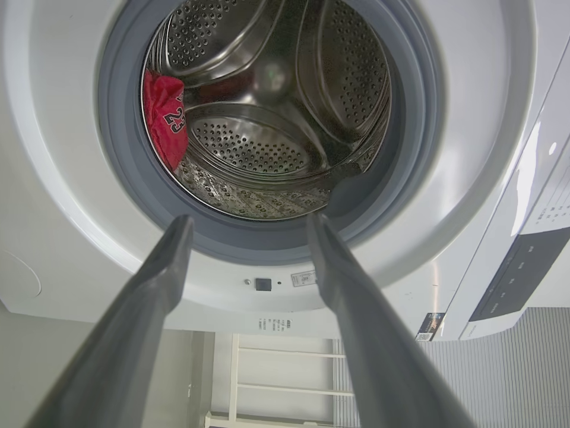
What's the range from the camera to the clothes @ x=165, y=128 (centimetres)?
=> 43.3 centimetres
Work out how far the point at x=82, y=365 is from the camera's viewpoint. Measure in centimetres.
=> 5.9 centimetres
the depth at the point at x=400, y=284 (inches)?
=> 15.3 inches
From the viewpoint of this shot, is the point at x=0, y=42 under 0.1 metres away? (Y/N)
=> N
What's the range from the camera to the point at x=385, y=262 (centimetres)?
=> 39.0 centimetres
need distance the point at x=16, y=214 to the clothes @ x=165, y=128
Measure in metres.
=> 0.229 metres
